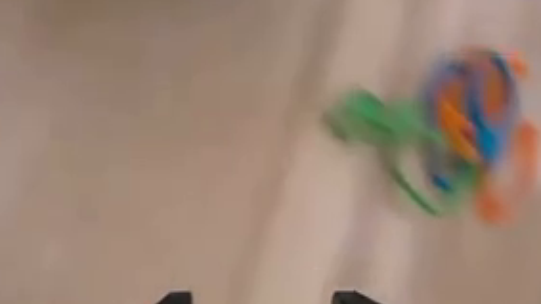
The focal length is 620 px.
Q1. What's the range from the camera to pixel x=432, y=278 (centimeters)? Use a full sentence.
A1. Pixel x=432, y=278 has a depth from the camera of 31.5cm.

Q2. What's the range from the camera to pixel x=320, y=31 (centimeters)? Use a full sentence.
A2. Pixel x=320, y=31 has a depth from the camera of 29.4cm.

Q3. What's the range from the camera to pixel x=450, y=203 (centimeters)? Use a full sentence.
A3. Pixel x=450, y=203 has a depth from the camera of 33.4cm.

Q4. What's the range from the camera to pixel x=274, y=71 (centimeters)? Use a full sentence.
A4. Pixel x=274, y=71 has a depth from the camera of 27.1cm.

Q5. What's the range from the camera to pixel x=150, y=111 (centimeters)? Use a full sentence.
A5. Pixel x=150, y=111 has a depth from the camera of 22.8cm.

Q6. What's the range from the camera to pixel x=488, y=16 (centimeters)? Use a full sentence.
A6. Pixel x=488, y=16 has a depth from the camera of 38.8cm.

